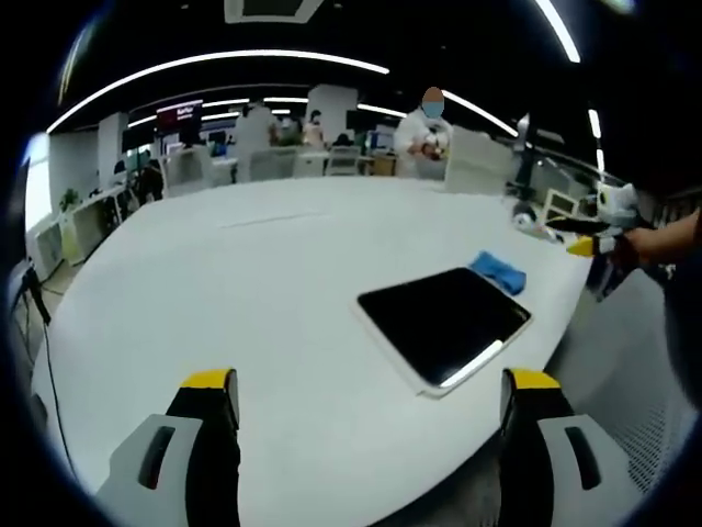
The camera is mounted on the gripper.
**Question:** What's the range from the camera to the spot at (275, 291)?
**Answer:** About 30.6 centimeters.

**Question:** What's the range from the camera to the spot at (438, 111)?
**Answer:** About 145.2 centimeters.

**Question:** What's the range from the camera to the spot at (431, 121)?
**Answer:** About 147.0 centimeters.

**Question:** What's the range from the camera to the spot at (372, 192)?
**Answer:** About 90.4 centimeters.

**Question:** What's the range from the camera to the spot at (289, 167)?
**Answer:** About 179.3 centimeters.

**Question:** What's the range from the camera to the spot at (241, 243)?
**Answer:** About 42.4 centimeters.

